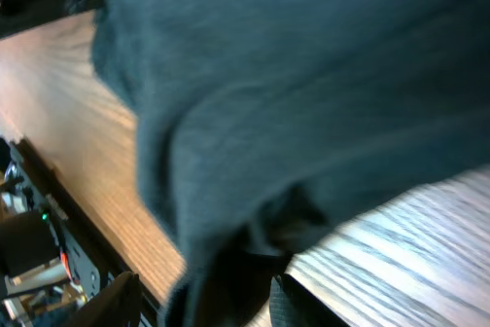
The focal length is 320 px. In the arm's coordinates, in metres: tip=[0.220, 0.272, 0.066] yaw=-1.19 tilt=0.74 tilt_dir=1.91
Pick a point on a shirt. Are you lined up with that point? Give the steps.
Shirt: pixel (304, 107)
Going straight down, the gripper lands at: (296, 217)
Error right in the picture ≈ -0.003 m
Error up in the picture ≈ 0.045 m
Picture right, in the arm's axes = (cos(yaw), sin(yaw)) = (cos(-1.19), sin(-1.19)) = (0.372, -0.928)
Picture up, in the arm's axes = (-sin(yaw), cos(yaw)) = (0.928, 0.372)
Move = error right · picture right + error up · picture up = -0.003 · (0.372, -0.928) + 0.045 · (0.928, 0.372) = (0.041, 0.020) m
Target = tip + move = (0.220, 0.272) + (0.041, 0.020) = (0.261, 0.292) m
Length of the move = √(0.041² + 0.020²) = 0.046 m
Lined up (within 0.02 m)? 0.046 ≥ 0.02, so no
